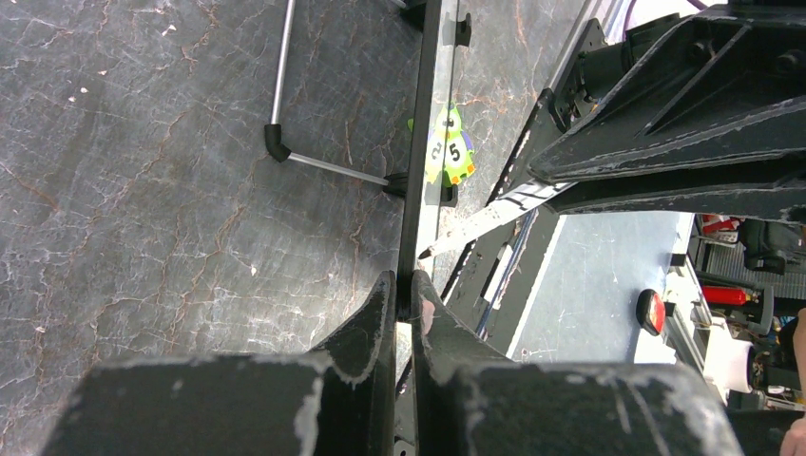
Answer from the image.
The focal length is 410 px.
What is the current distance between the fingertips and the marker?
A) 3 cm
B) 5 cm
B
